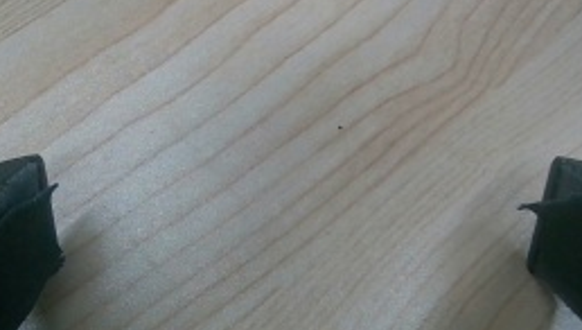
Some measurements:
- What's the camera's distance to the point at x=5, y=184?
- The point at x=5, y=184 appears at a camera distance of 7.1 centimetres.
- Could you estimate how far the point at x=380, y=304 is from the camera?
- From where the picture was taken, the point at x=380, y=304 is about 9.3 centimetres away.
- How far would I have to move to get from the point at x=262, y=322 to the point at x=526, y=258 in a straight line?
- A straight line from the point at x=262, y=322 to the point at x=526, y=258 would be 5.3 centimetres long.
